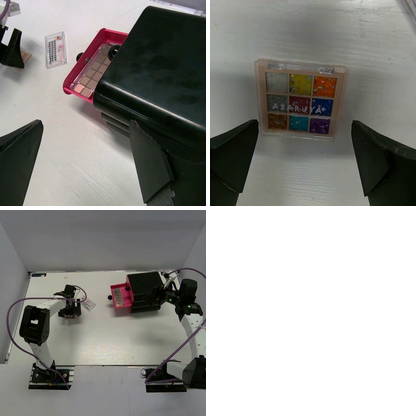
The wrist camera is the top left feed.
Measured along the approach axis, the fingertips are short of the black box located at (170, 73) by 8.5 centimetres.
The gripper's remaining advance to be level with the brown palette located at (90, 76) is 19.6 centimetres.
I need to move sideways to line up with the black box located at (170, 73), and the move is 10.4 centimetres to the right.
